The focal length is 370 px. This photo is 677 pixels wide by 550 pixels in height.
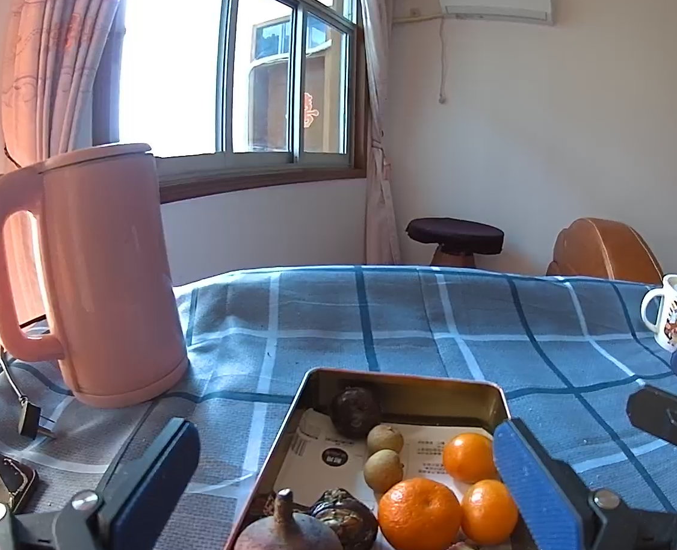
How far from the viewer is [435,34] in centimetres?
223.8

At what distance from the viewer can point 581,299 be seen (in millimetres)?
458

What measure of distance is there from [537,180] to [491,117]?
0.544 m

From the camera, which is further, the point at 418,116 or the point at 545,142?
the point at 418,116

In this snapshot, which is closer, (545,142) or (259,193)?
(259,193)

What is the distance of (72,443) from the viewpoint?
0.222 meters

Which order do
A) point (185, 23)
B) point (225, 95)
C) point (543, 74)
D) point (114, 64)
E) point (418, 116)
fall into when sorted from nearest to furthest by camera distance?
point (114, 64) → point (185, 23) → point (225, 95) → point (543, 74) → point (418, 116)

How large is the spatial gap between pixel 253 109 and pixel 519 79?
180.7cm

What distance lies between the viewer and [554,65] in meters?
1.920

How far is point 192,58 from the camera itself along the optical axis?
1.188 meters

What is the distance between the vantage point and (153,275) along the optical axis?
316 mm

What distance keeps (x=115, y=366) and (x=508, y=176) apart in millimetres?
2575

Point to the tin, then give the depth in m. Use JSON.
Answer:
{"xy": [404, 382], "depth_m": 0.268}

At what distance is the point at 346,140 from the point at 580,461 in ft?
7.690

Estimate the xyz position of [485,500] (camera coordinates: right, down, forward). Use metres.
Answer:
(0.083, 0.124, 0.166)

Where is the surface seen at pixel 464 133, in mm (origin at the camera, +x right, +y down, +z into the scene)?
(880, -1020, 2371)

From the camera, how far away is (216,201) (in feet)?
4.394

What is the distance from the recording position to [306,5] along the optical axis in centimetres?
165.1
